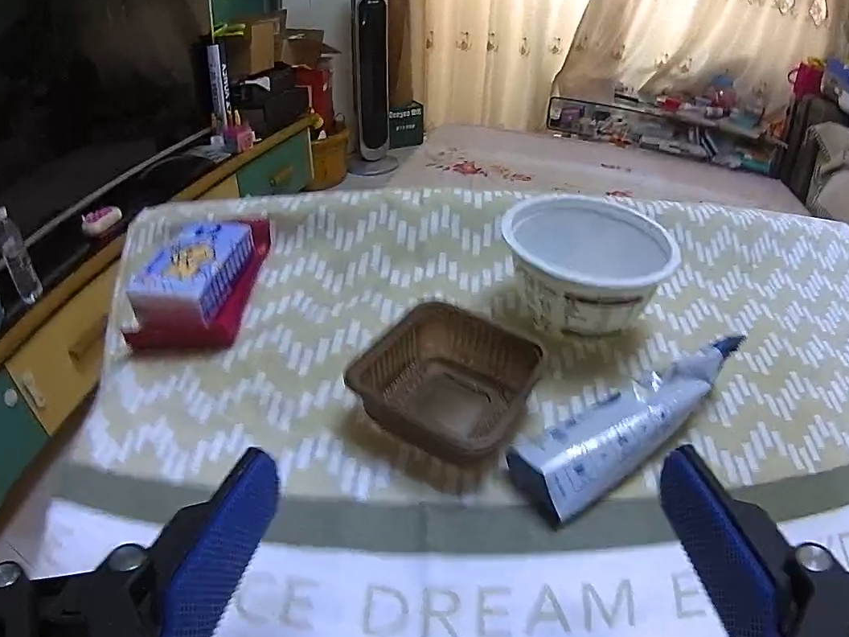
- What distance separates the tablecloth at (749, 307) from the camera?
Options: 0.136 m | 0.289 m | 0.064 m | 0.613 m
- 0.289 m
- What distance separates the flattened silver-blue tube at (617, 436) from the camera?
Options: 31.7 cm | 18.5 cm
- 18.5 cm
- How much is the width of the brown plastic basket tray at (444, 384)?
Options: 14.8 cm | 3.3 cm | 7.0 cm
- 7.0 cm
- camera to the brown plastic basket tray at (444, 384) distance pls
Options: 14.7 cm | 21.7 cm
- 21.7 cm
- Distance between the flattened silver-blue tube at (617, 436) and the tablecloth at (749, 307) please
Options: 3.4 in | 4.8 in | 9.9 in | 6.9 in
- 6.9 in
